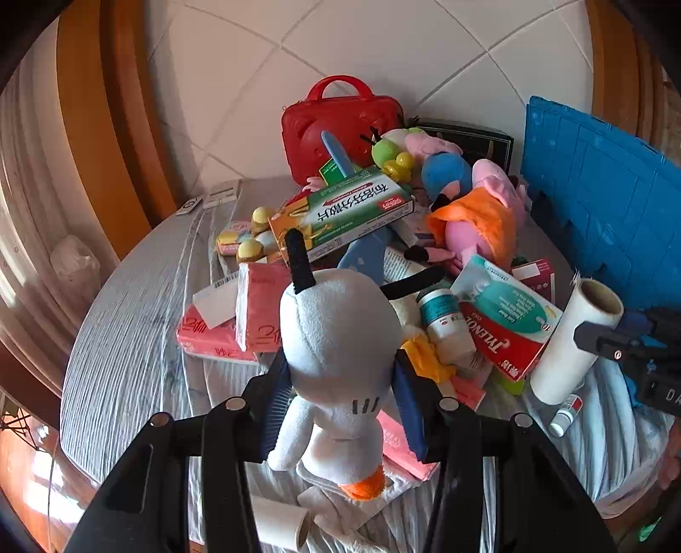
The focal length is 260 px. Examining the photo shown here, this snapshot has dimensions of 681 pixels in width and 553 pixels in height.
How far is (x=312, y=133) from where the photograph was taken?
19.95 inches

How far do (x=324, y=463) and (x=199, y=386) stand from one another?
0.227 meters

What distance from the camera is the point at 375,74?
0.540m

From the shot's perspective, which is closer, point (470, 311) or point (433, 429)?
point (433, 429)

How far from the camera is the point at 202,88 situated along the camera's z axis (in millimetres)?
539

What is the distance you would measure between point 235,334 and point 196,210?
1.681ft

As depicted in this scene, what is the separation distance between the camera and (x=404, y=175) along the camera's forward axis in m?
0.376

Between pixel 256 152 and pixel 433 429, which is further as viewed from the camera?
pixel 256 152

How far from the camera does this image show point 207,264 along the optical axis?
1.412 feet

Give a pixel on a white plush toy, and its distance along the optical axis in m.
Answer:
(340, 340), 0.094 m

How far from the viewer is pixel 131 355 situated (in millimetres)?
297

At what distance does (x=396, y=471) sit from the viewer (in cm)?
16.8

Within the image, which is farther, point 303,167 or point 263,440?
point 303,167

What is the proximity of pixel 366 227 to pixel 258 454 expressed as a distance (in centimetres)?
20.5

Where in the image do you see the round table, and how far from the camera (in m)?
[128,332], 0.328 m

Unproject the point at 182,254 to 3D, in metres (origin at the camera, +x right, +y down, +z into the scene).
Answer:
(-0.316, -0.064, 0.463)

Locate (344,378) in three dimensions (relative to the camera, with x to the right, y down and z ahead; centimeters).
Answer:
(0.2, 3.5, 9.6)

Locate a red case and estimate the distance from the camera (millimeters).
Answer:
(340, 123), 489 millimeters

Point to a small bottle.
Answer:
[564, 414]

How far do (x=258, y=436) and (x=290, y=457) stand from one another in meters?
0.047

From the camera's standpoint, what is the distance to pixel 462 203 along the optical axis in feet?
0.784
